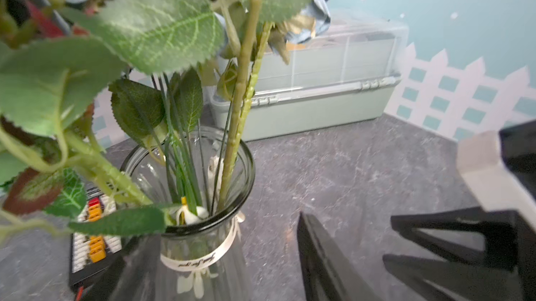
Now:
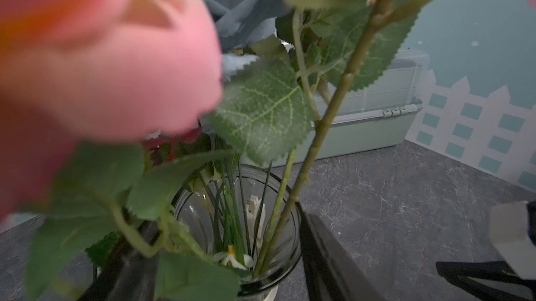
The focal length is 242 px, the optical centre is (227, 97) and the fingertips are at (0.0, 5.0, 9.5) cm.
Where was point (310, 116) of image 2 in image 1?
[219, 40]
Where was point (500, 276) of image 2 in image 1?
[454, 225]
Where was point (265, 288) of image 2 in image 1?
[207, 229]
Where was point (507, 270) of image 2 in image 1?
[464, 216]
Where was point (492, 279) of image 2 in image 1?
[446, 228]
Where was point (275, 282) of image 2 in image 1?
[218, 222]
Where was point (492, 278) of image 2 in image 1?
[446, 227]
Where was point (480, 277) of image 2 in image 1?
[434, 228]
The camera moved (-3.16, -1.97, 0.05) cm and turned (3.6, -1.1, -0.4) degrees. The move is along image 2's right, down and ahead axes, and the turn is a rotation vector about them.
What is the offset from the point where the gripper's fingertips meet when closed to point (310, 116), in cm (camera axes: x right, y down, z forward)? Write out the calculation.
In image 1: (219, 40)
Lens distortion: small
Corrected for the turn = (219, 40) rotated by (-3.6, 1.1, 0.4) degrees = (224, 56)
Shift in x = 224 - 310 = -86 px
Pixels from centre = 224 - 227 = -3 px
Depth = (focal length * move right - pixels from centre * move ahead) / shift = (242 * (-3.16) - (-3) * 0.05) / (-86) = (-764.72 - (-0.15)) / (-86) = -764.57 / (-86) = 8.9 cm
Right of the camera = (x - centre x) * depth / focal length = (310 - 227) * 8.9 / 242 = 3.1 cm
Down from the camera = (y - centre y) * depth / focal length = (116 - 97) * 8.9 / 242 = 0.7 cm
Offset = (right, down, depth) - fingertips = (3.1, 0.7, 8.9) - (0.0, 5.0, 9.5) = (3.1, -4.3, -0.6) cm
Is that point where the fingertips would close? no
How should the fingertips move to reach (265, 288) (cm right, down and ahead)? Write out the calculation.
In image 1: (207, 229)
Lens distortion: small
Corrected for the turn = (207, 229) rotated by (-3.6, 1.1, 0.4) degrees = (210, 249)
Shift in x = 210 - 265 = -55 px
Pixels from centre = 210 - 227 = -17 px
Depth = (focal length * move right - pixels from centre * move ahead) / shift = (242 * (-3.16) - (-17) * 0.05) / (-55) = (-764.72 - (-0.85)) / (-55) = -763.87 / (-55) = 13.9 cm
Right of the camera ~ 2.2 cm
Down from the camera ~ 10.4 cm
Offset = (right, down, depth) - fingertips = (2.2, 10.4, 13.9) - (0.0, 5.0, 9.5) = (2.2, 5.4, 4.4) cm
Is that point where the fingertips would close? no
